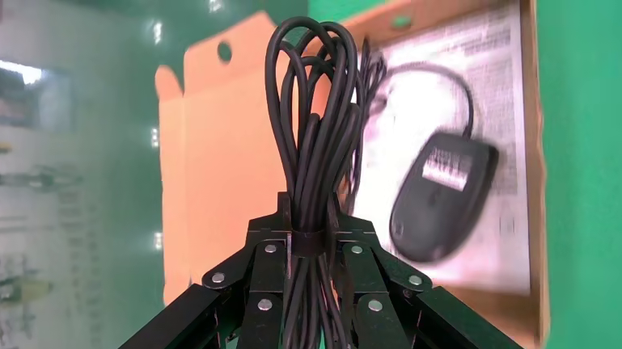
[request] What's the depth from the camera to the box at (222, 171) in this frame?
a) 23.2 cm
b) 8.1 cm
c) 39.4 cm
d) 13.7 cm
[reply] c
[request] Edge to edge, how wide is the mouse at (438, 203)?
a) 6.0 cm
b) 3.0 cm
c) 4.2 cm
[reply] a
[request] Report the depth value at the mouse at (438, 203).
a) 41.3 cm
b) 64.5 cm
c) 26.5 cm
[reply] c
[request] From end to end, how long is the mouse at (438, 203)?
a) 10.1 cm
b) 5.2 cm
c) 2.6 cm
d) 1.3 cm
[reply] a
